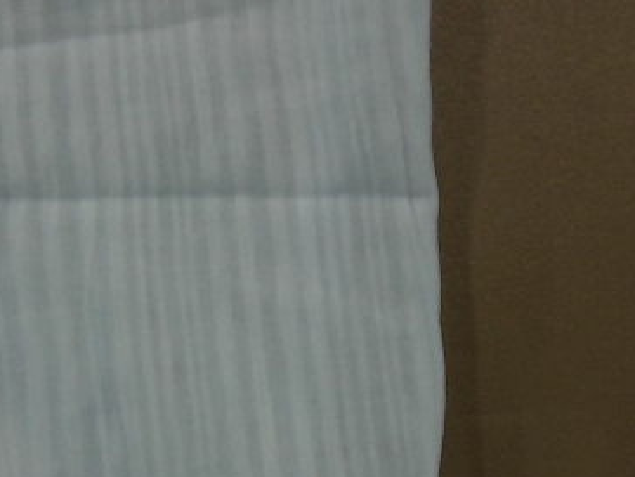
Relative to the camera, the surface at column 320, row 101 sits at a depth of 0.147 m.
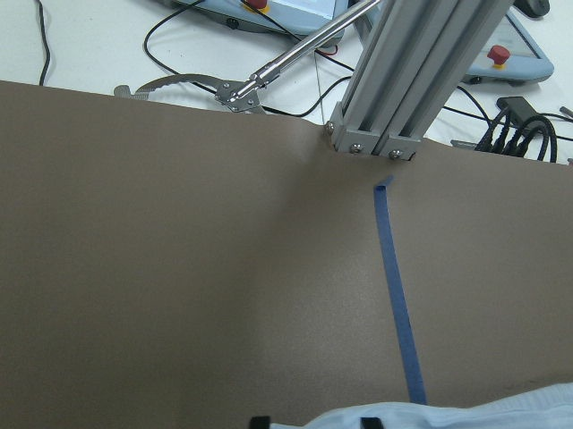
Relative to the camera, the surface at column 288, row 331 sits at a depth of 0.232 m.
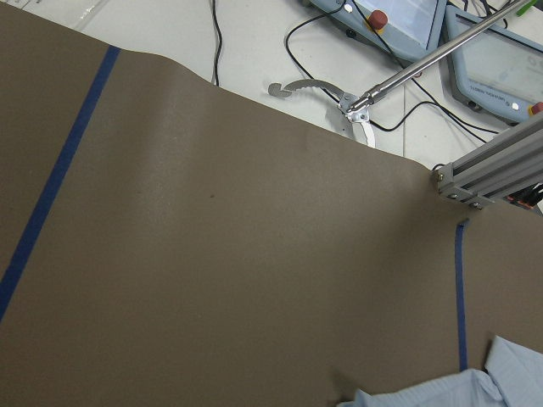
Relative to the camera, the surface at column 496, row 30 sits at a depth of 0.779 m.
